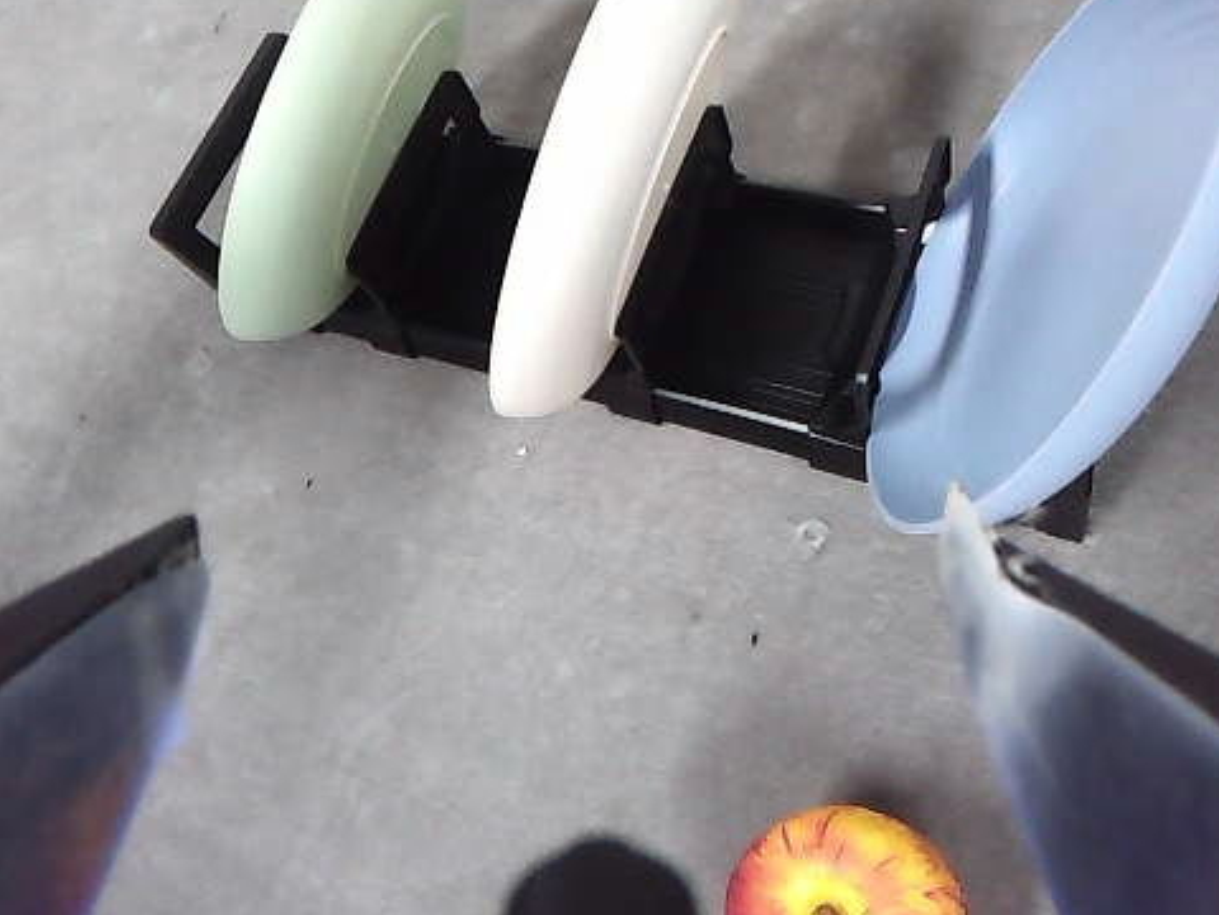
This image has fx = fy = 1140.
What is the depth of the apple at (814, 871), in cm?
32.4
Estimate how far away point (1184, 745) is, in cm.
9.1
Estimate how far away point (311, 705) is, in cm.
46.5
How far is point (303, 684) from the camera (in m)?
0.47
